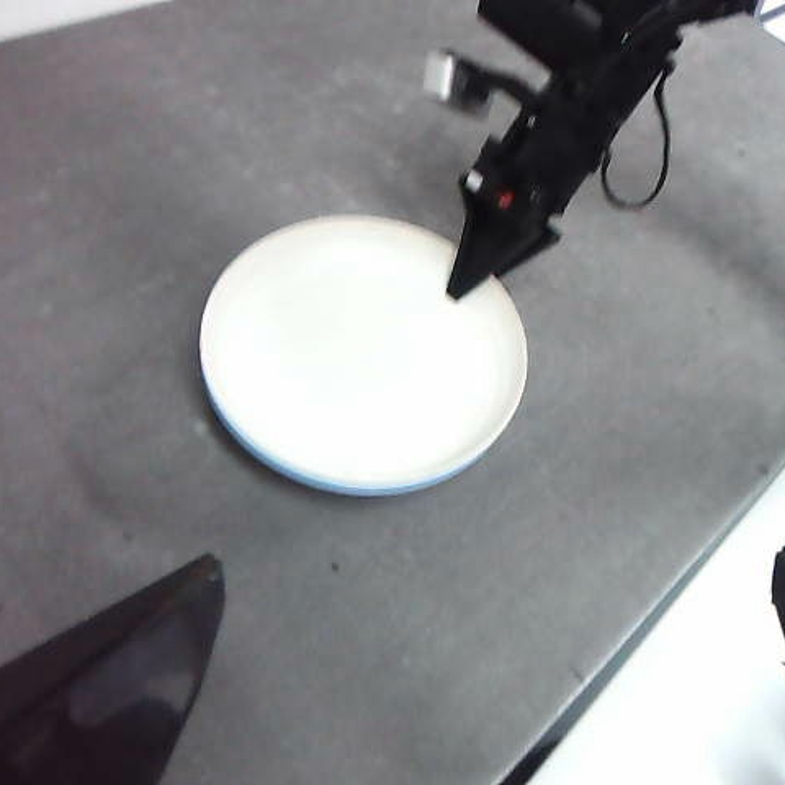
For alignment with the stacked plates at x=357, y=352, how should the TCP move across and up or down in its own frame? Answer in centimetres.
10.2 cm left / 8.4 cm down

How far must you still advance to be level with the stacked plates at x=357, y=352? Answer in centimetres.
around 39.2 cm

